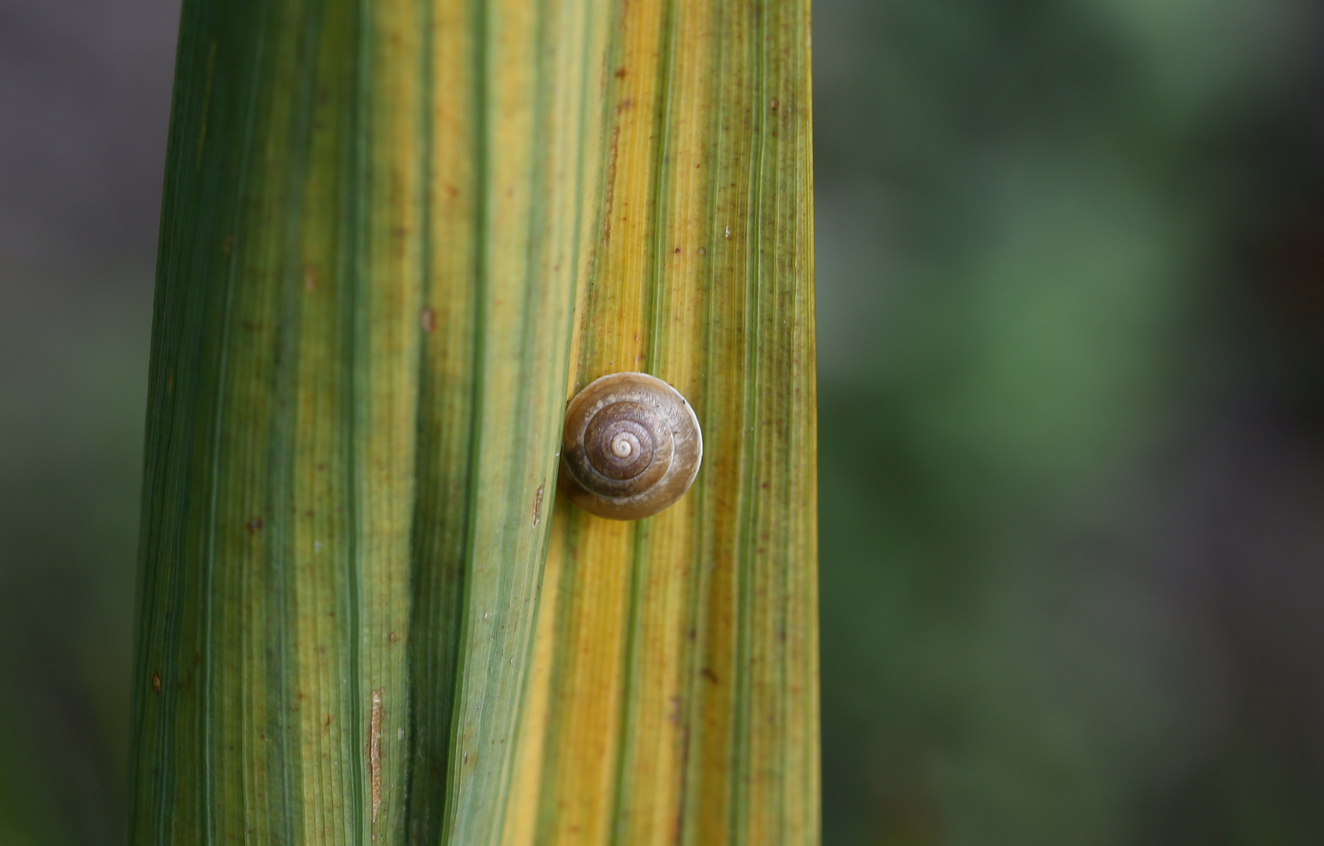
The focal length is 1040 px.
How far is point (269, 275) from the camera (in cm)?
5.3
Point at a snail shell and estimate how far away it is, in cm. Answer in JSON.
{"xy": [629, 446], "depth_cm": 6.5}
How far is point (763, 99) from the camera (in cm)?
6.8
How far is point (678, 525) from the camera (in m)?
0.073
